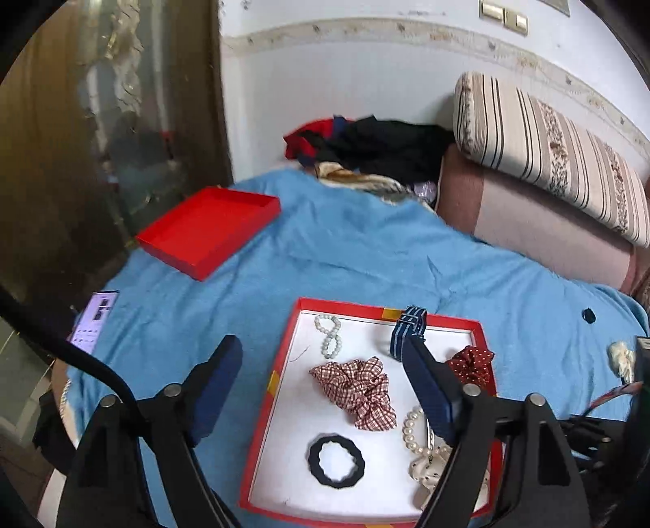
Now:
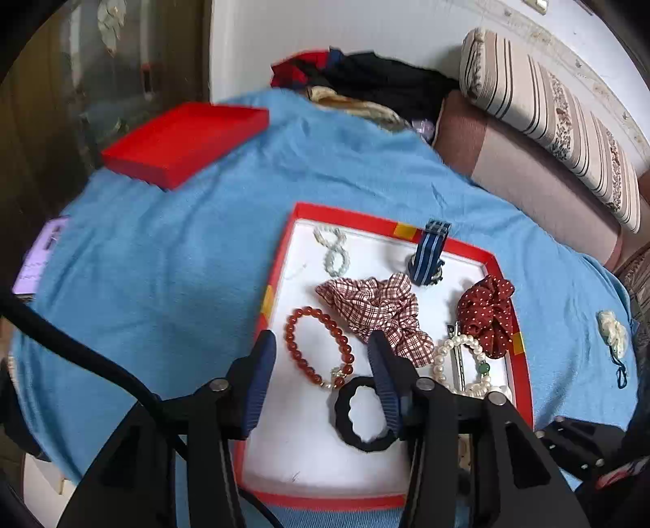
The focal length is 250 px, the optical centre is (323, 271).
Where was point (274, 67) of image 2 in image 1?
[286, 138]
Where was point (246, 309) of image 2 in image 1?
[258, 387]
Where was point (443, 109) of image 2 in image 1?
[442, 168]
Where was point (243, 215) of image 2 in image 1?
[258, 306]
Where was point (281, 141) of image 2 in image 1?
[292, 229]
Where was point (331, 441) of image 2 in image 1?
[314, 480]
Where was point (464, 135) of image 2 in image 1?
[464, 192]
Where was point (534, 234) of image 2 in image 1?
[538, 281]
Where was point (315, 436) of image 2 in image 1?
[298, 475]
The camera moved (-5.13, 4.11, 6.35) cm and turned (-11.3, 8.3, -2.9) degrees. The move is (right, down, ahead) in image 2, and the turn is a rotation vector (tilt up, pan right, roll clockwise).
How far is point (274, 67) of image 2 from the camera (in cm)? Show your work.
Match in image 1: (286, 138)
Lens distortion: too large to triangulate
Estimated depth ≈ 61.3 cm
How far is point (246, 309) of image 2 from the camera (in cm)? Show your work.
Match in image 1: (258, 387)
Lens distortion: too large to triangulate
Estimated depth ≈ 20.2 cm
